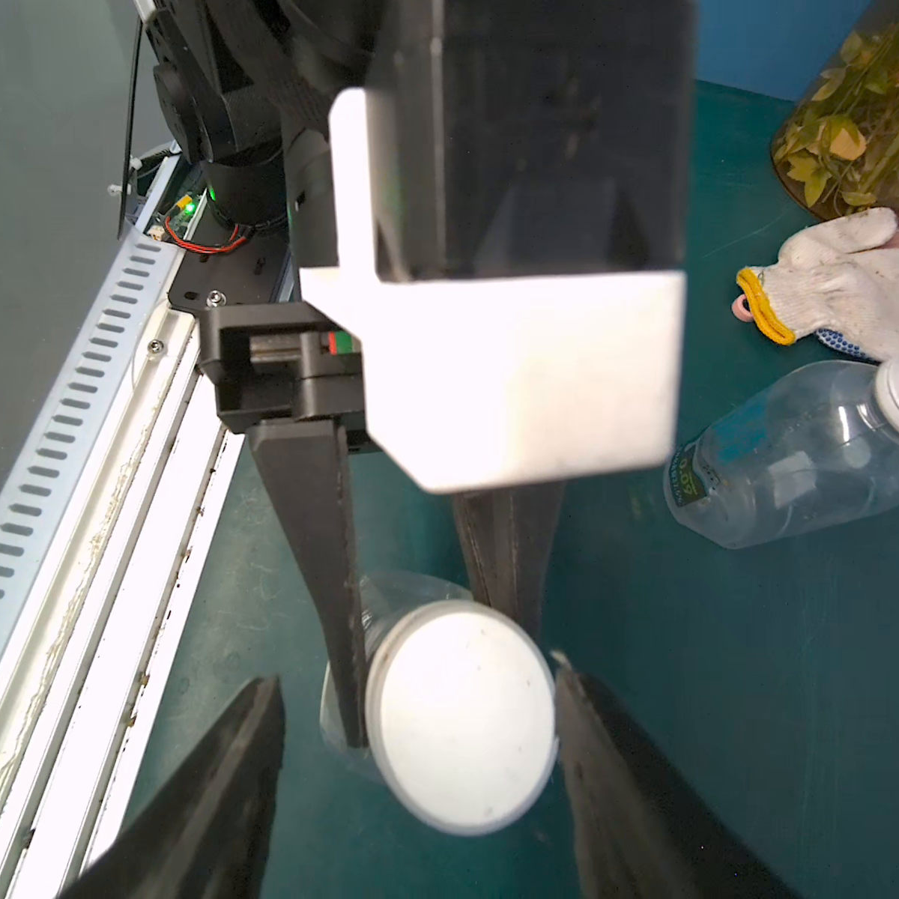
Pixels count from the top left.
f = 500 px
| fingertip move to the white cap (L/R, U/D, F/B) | right 1.0 centimetres, down 1.0 centimetres and forward 0.4 centimetres |
